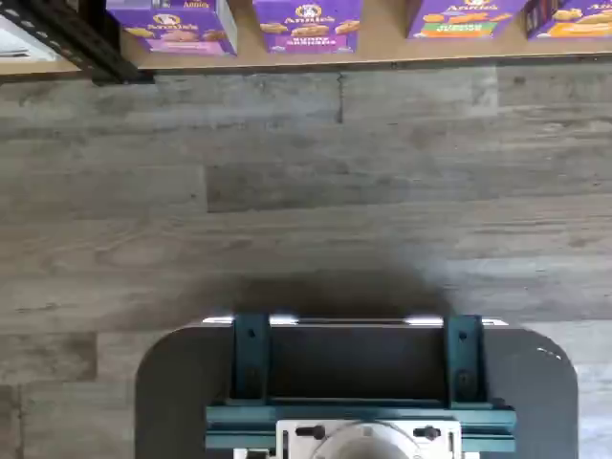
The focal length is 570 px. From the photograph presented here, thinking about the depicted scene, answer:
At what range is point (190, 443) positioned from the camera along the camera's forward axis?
64.1 centimetres

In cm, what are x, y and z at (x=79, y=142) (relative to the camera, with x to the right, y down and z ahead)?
(-40.5, -16.7, 100.2)

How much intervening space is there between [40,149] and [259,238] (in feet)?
1.34

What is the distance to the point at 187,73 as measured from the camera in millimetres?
995

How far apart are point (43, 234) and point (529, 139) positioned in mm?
847

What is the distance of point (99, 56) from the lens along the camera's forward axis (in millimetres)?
855

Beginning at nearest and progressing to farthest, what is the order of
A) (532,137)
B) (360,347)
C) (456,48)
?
(360,347)
(456,48)
(532,137)

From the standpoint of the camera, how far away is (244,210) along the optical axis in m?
0.99

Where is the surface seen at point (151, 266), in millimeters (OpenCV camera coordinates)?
(-281, 45, 996)

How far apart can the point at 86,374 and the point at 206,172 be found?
40.1 centimetres

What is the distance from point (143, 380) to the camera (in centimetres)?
64.4

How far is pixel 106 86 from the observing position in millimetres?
1003

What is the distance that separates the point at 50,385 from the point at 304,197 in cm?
54.2

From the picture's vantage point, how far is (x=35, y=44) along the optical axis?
858mm

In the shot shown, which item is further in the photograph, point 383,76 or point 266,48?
point 383,76

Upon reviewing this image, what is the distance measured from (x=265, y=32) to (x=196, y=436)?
548mm

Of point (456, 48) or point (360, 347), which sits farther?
point (456, 48)

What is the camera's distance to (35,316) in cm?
99.8

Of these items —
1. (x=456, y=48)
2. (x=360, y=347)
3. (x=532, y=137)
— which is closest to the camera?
(x=360, y=347)

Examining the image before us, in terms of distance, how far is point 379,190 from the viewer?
0.99 m

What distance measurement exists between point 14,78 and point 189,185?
35.4 centimetres

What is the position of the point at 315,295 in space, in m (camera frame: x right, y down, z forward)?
(0.002, 0.094, 0.986)
